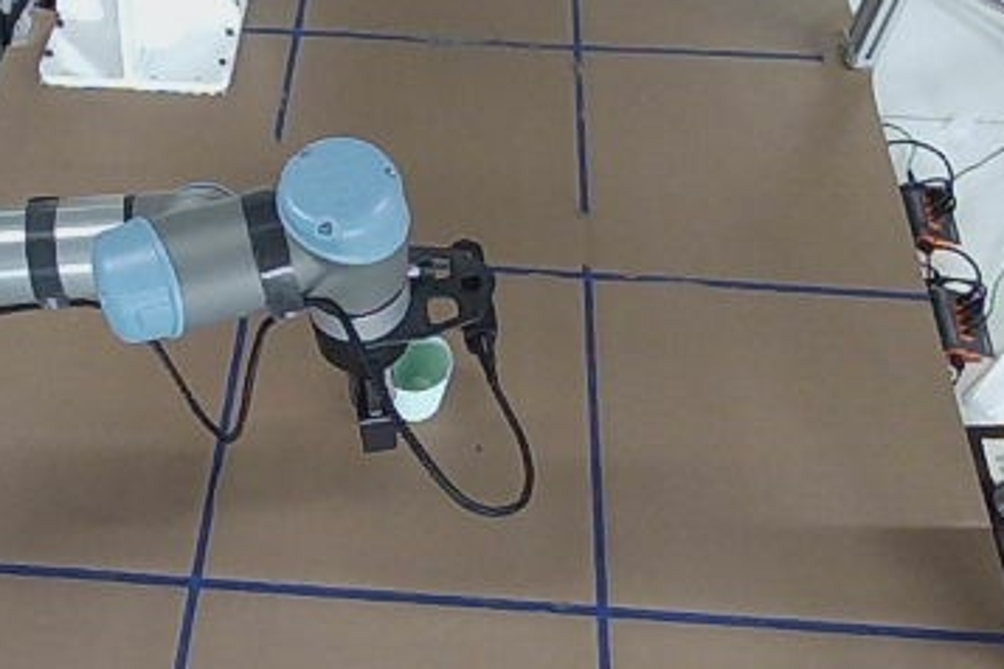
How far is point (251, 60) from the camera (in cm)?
144.9
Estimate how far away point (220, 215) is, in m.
0.631
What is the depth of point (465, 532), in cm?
104.9
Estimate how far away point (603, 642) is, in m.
0.989
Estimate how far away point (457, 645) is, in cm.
98.7
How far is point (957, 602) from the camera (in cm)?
101.1
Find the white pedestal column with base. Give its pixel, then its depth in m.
(144, 7), 1.383 m
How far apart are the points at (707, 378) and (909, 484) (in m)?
0.229
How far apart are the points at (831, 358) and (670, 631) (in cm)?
38.3
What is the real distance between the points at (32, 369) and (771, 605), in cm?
81.6
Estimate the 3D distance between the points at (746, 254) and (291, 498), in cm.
62.3
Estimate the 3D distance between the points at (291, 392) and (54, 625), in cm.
33.4
